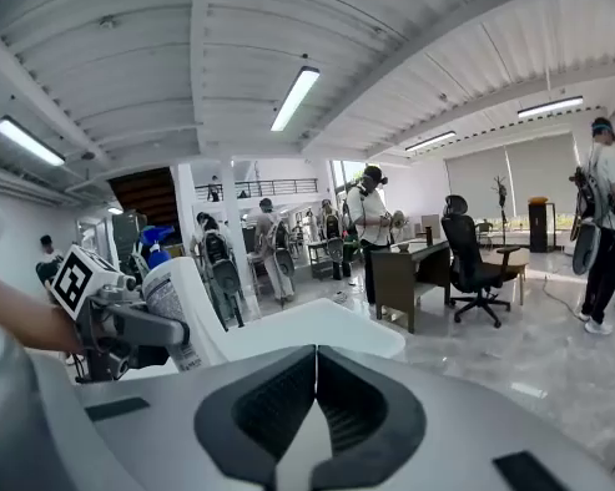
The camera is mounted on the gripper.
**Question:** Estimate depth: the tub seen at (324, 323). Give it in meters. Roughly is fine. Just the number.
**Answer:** 0.95

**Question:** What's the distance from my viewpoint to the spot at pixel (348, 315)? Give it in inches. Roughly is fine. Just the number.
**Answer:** 39

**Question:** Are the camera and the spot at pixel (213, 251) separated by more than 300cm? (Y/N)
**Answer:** N

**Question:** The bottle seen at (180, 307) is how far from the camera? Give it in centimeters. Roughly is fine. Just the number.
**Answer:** 18

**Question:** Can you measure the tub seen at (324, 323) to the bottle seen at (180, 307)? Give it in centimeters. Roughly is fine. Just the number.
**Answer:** 88

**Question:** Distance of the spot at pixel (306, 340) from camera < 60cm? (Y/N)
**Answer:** N

